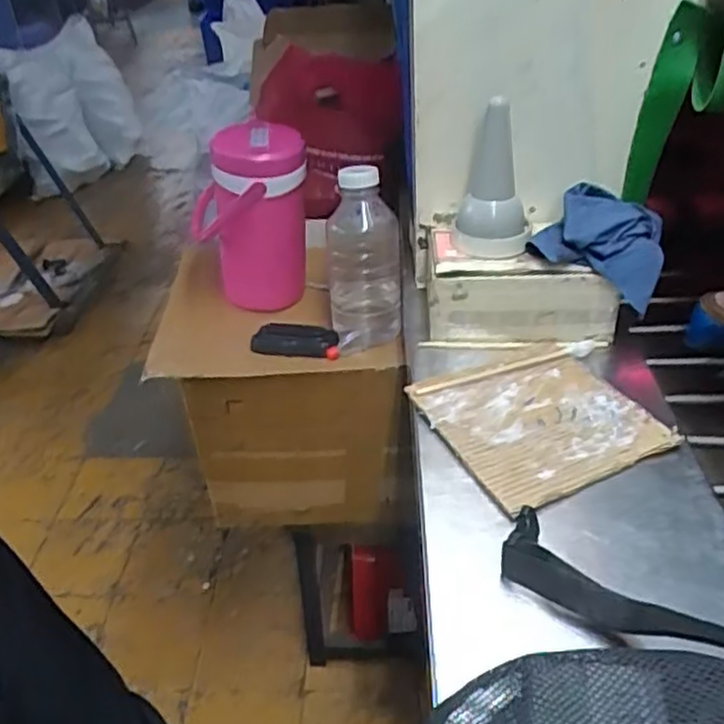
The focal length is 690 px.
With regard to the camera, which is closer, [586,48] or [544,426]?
[544,426]

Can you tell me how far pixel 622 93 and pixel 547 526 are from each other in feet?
1.69

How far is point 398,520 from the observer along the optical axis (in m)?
1.01

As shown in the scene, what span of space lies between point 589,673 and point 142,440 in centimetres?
164.3

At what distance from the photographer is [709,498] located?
55.1 centimetres

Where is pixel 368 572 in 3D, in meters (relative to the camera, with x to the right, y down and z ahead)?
(0.011, 0.357, 1.173)

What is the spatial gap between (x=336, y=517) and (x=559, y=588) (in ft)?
1.93

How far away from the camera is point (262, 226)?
89.8 cm

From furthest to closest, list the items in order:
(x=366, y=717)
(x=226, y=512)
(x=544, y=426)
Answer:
(x=366, y=717) > (x=226, y=512) > (x=544, y=426)

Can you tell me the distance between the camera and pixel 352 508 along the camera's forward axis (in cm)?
100.1

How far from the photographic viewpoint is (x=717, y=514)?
0.54 metres

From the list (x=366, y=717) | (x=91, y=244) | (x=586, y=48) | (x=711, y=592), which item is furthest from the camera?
(x=91, y=244)

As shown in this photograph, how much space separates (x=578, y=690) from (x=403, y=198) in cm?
87.0

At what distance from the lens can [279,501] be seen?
0.99 meters

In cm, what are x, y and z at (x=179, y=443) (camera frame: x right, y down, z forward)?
(-48.0, 21.5, 182.3)

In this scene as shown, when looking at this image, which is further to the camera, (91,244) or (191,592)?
(91,244)

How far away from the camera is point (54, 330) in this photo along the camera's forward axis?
2301 millimetres

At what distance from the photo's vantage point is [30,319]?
7.744 feet

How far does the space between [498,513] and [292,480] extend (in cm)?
47.3

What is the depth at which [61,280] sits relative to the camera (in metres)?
2.52

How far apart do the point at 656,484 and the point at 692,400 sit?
20.1 cm

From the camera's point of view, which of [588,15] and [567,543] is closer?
[567,543]

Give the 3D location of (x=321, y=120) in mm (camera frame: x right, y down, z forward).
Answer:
(-59, -352, 1008)
